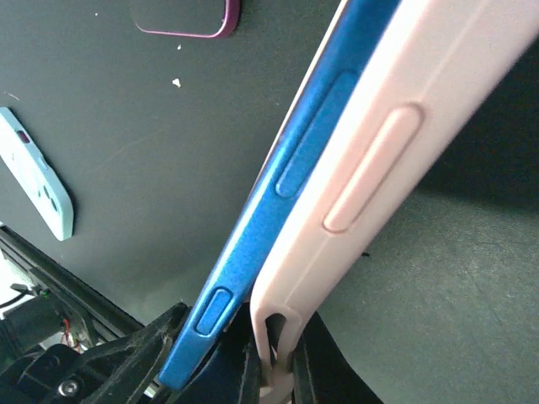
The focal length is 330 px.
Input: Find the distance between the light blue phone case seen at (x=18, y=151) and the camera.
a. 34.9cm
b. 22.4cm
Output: a. 34.9cm
